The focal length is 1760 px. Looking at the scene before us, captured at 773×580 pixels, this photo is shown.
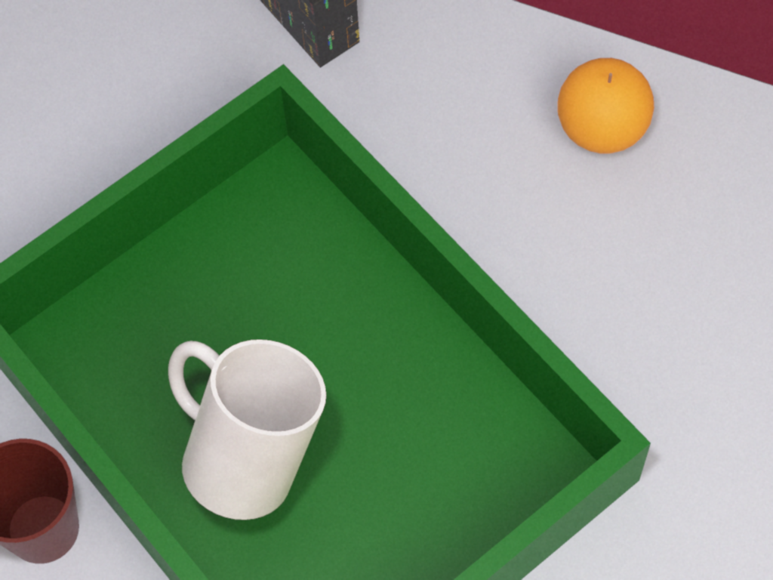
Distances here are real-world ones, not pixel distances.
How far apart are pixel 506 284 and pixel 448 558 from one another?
219 millimetres

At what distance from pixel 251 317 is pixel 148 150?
6.73 inches

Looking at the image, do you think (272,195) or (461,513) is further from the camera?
(272,195)

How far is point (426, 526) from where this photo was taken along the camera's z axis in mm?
1239

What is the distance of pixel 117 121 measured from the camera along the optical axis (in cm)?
139.5

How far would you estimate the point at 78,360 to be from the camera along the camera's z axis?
4.270 ft

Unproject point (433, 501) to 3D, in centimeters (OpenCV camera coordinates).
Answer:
(3.3, 15.0, 124.7)

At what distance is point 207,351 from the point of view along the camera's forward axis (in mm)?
1142

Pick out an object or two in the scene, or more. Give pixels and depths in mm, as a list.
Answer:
- mug (260, 399): 1189 mm

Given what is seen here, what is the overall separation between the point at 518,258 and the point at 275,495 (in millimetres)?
290

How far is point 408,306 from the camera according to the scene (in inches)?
51.73

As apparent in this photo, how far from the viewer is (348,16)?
137.8 centimetres

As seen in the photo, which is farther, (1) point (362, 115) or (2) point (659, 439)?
(1) point (362, 115)

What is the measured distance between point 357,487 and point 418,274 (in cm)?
17.5

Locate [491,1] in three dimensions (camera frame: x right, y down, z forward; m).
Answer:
(0.085, -0.235, 1.435)

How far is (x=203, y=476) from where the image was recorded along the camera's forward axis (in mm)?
1151

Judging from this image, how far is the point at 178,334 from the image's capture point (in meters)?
1.309
